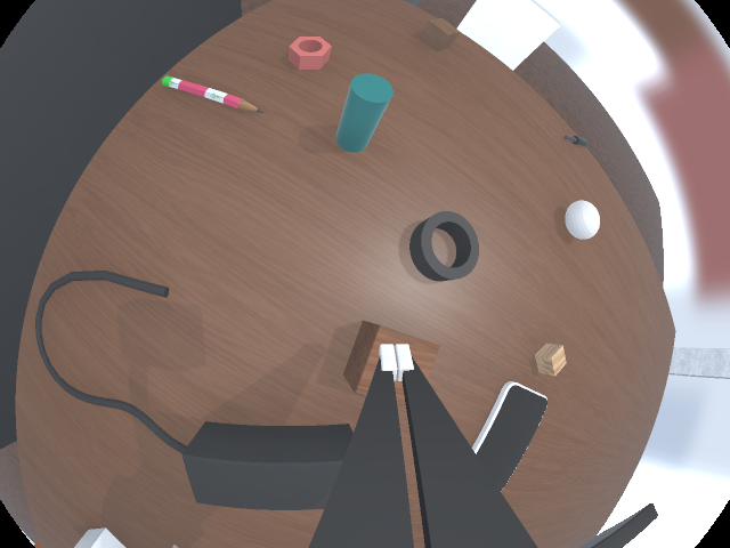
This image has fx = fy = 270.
(1) For the log: distance between the cylinder at (363, 111) and the spot at (445, 23)? Answer in inches. Round it.
Solution: 9 in
(2) please estimate depth for the cube at (550, 359)
Answer in inches. Round it.
Solution: 7 in
(3) Judging by depth only, is the phone at (509, 430) nearer to the viewer than the pencil at (209, 94)?
Solution: No
